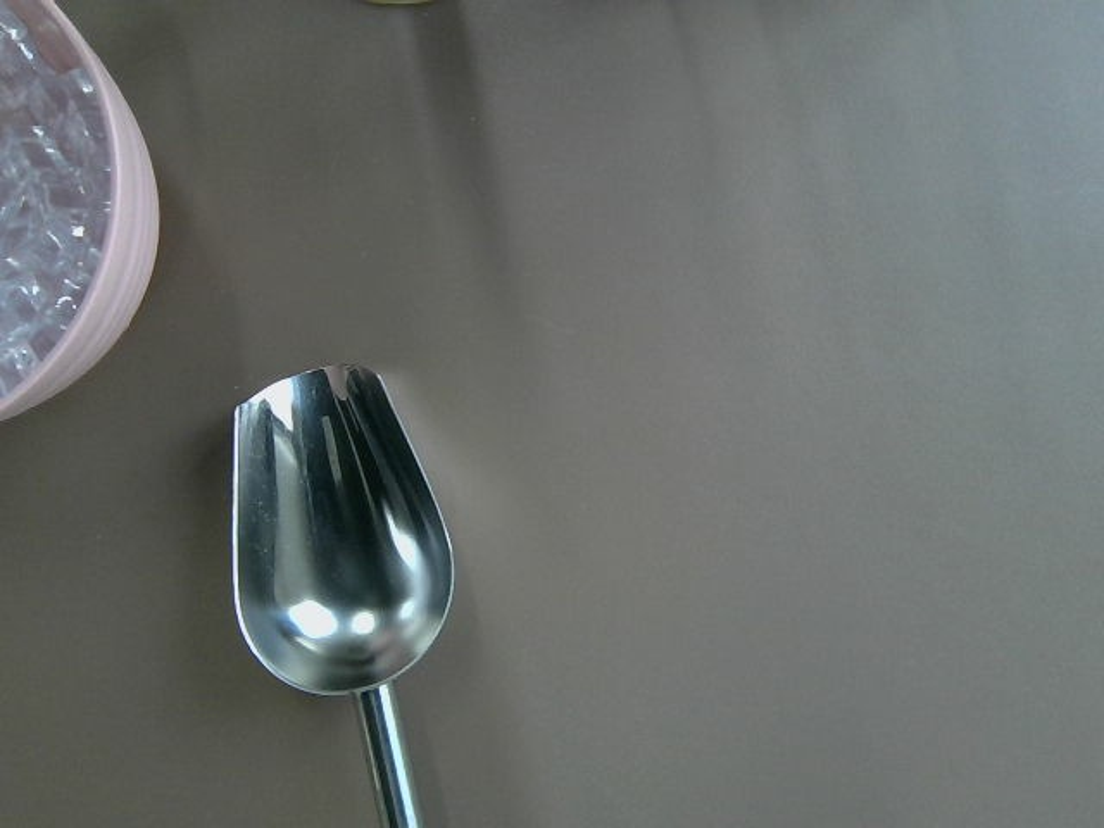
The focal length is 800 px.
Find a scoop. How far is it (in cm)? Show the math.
Position in the image: (342, 552)
Edge pixels: (235, 596), (449, 596)
Apparent size = 449 − 235 = 214 px
Real size ≈ 9.4 cm
Depth = focal length × real size / apparent size = 800 × 9.4 / 214 = 35.1 cm
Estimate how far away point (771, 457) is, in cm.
38.4
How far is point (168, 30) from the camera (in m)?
0.389
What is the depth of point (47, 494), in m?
0.389
